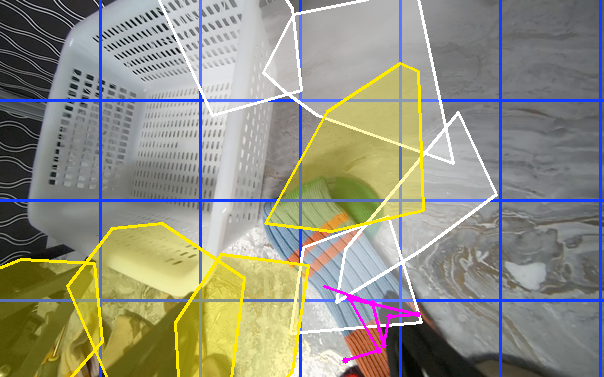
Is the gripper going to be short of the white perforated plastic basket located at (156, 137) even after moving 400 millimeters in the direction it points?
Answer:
nope
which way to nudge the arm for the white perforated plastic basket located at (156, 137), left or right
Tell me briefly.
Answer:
Pretty sure it's left.
